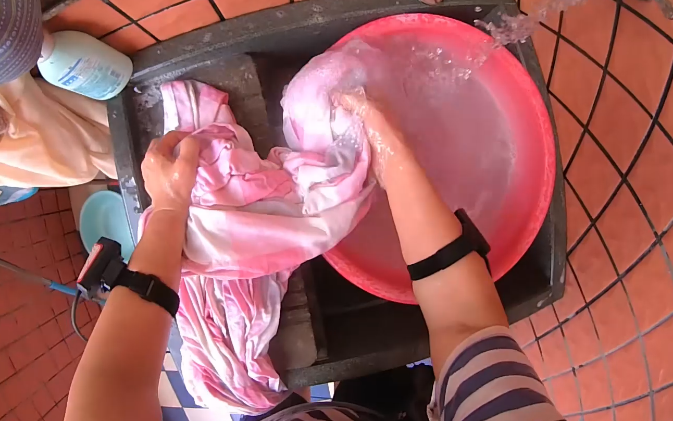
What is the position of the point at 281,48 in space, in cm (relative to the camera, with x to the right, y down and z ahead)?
(-7.9, -25.4, 45.0)

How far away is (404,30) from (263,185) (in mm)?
310

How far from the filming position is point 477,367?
9.18 inches

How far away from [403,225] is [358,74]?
188mm

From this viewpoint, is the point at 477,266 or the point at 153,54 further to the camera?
the point at 153,54

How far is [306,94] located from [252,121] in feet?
0.374

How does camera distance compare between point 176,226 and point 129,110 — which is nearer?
point 176,226

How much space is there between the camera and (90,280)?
0.801 feet

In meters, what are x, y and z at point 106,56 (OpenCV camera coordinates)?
(-0.285, -0.195, 0.293)

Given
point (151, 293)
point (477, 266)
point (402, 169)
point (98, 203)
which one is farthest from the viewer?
point (98, 203)

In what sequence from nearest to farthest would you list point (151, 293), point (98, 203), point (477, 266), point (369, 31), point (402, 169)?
point (151, 293) < point (477, 266) < point (402, 169) < point (369, 31) < point (98, 203)

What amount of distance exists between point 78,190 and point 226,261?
1275 mm

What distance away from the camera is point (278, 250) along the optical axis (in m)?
0.348

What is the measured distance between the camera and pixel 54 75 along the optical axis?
0.238 m

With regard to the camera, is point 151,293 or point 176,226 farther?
point 176,226

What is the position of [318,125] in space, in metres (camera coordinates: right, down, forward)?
(-0.019, -0.100, 0.368)

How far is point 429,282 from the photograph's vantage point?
0.336 meters

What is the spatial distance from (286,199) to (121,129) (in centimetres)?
27.2

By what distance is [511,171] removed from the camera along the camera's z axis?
1.729 feet

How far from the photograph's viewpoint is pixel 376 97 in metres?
0.392

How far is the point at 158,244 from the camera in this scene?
0.977 ft

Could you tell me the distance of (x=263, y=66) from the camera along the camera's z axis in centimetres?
48.4

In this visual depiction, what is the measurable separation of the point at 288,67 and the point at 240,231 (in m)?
0.311
